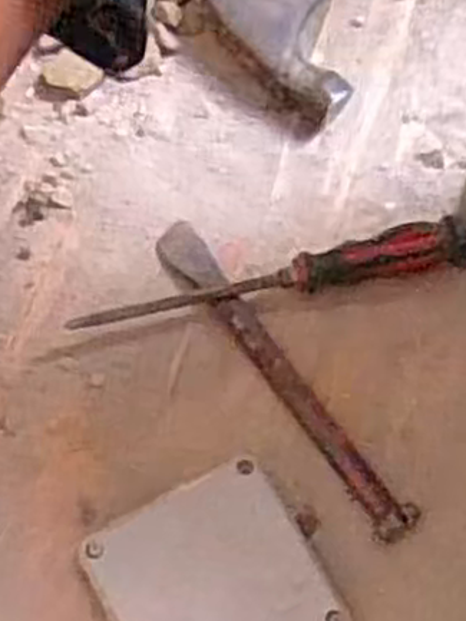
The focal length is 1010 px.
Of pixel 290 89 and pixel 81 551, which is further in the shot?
pixel 290 89

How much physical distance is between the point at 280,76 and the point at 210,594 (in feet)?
0.923

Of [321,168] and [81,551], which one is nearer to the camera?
[81,551]

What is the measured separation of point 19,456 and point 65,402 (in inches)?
1.50

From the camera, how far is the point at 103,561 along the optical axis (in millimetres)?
488

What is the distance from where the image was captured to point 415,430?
0.539m

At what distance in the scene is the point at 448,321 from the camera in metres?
0.563

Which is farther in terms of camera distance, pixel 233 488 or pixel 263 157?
pixel 263 157

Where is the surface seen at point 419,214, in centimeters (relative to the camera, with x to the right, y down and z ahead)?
(10.3, -5.3, 56.8)

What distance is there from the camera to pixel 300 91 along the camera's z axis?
0.565m

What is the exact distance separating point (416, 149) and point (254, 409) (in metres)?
0.175

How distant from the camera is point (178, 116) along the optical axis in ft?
1.904

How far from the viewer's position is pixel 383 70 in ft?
1.931

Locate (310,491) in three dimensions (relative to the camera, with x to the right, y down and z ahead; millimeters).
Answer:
(41, 95, 526)

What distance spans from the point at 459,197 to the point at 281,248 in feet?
0.339

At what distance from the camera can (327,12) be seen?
23.29 inches

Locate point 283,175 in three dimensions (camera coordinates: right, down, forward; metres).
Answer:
(0.028, -0.075, 0.571)

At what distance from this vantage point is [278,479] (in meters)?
0.527

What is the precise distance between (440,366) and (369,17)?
20.5 centimetres

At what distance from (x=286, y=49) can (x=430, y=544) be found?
0.280 m

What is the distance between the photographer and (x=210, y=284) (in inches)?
21.56
